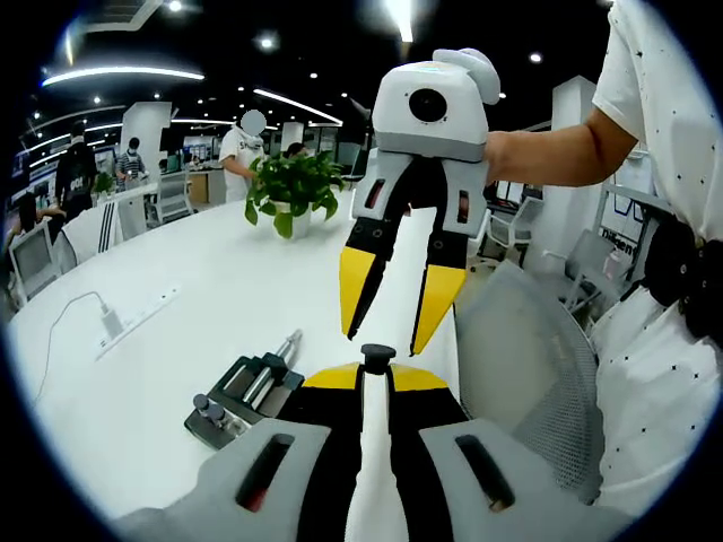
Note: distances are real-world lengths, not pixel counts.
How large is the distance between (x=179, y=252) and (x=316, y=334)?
22.68 inches

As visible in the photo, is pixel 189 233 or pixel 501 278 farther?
pixel 189 233

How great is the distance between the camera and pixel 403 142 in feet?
0.47

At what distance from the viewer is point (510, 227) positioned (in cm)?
195.8

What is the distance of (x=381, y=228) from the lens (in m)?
0.14

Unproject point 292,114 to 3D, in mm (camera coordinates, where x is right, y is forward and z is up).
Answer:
(-2128, 5295, 4038)

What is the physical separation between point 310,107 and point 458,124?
255.99 inches

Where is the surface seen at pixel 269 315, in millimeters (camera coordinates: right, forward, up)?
(-189, 411, -96)

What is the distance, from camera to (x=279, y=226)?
702mm

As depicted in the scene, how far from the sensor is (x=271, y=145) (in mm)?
5591

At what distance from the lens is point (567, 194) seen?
1.65m

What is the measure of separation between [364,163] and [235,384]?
1996 mm

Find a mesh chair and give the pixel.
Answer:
(531, 361)

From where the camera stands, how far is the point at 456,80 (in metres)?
0.10

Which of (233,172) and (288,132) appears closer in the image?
(233,172)

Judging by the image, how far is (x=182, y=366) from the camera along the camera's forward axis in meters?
0.25

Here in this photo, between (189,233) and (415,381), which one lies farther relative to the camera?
(189,233)

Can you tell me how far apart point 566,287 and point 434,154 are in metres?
2.03
